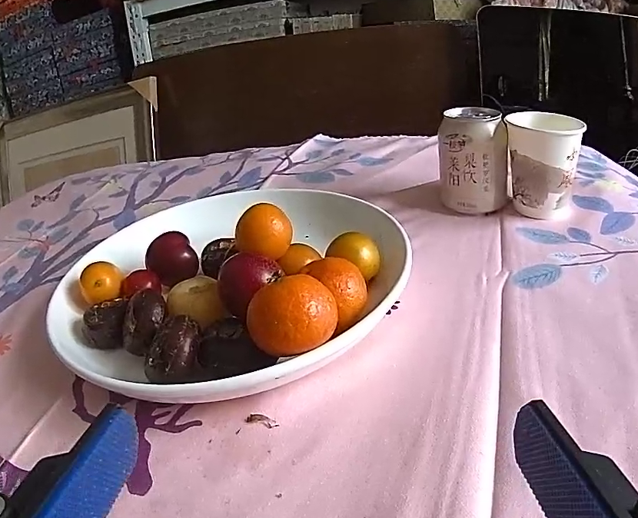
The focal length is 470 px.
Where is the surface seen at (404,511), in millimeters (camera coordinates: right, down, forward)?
(36, 106, 176)

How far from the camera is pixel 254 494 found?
0.640 feet

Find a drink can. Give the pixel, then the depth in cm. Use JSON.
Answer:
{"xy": [472, 161], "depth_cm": 38.9}

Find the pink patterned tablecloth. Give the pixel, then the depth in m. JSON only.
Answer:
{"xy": [593, 365], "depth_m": 0.224}

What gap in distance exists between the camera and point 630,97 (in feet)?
3.053

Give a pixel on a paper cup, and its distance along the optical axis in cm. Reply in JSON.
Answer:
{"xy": [543, 165], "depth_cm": 35.9}

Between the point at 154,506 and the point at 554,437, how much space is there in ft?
0.595

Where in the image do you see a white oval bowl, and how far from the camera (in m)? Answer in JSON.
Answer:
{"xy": [387, 234], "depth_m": 0.341}

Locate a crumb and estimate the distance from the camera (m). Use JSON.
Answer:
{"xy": [261, 420], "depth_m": 0.233}

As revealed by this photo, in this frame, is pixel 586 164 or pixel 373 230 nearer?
pixel 373 230

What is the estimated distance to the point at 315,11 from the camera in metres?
1.194

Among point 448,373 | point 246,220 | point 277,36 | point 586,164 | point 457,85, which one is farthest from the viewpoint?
point 277,36

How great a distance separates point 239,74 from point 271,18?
0.180 metres

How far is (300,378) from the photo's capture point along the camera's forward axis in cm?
25.8

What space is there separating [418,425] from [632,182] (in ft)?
1.272

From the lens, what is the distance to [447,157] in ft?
1.322

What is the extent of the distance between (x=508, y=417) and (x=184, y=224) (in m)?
0.313

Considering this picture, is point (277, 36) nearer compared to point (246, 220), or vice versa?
point (246, 220)

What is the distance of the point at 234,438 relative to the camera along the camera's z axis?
226 mm

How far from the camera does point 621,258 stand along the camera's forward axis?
30.2 centimetres

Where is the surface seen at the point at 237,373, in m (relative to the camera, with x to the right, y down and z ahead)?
(-0.043, 0.059, 0.240)

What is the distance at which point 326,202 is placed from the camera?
403 mm
